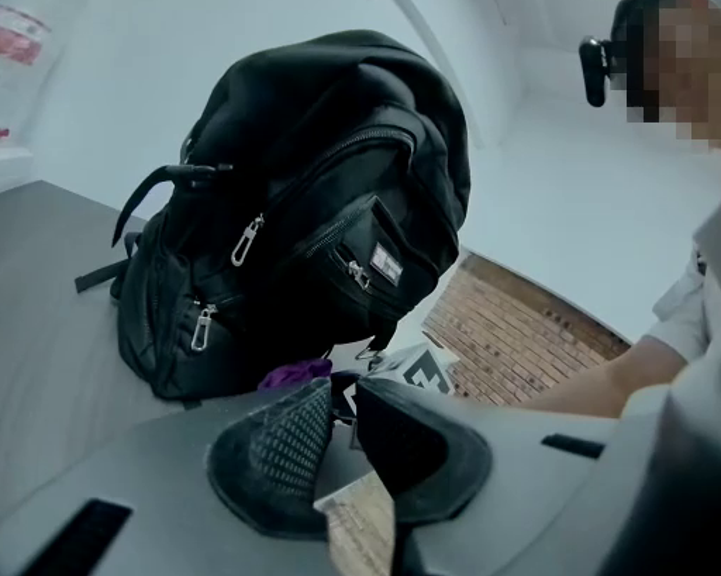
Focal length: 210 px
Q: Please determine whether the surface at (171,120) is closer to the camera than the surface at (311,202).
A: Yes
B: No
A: B: No
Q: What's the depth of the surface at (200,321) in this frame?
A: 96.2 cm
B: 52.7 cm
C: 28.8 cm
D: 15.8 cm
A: D: 15.8 cm
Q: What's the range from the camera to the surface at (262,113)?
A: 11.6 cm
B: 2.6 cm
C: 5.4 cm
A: A: 11.6 cm
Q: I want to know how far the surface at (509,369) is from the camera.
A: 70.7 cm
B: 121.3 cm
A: B: 121.3 cm
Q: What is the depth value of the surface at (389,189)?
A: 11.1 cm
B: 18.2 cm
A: B: 18.2 cm
